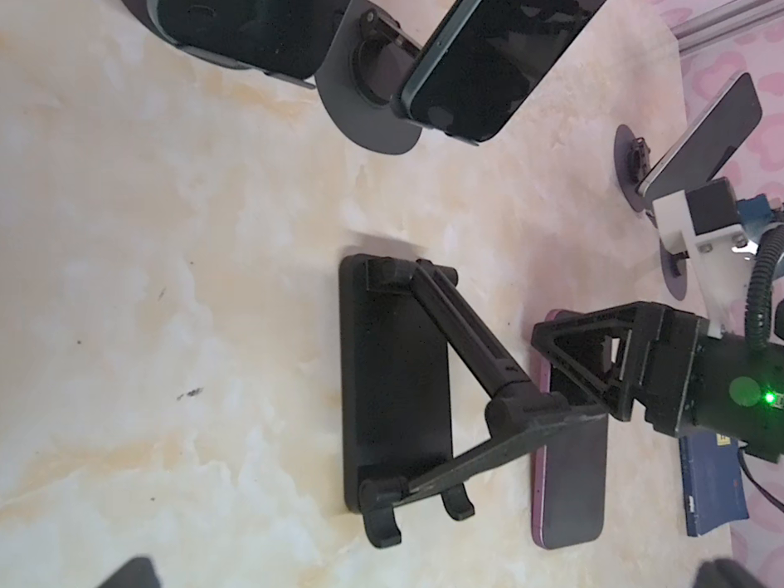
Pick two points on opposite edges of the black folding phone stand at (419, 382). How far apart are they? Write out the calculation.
Real size ~ 11.0 cm
Endpoints: (339, 272), (484, 470)
Size in the image = sqrt((484 - 339)**2 + (470 - 272)**2) = 245 px
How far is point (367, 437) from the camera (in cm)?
26.0
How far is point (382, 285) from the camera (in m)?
0.274
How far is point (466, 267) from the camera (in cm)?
35.0
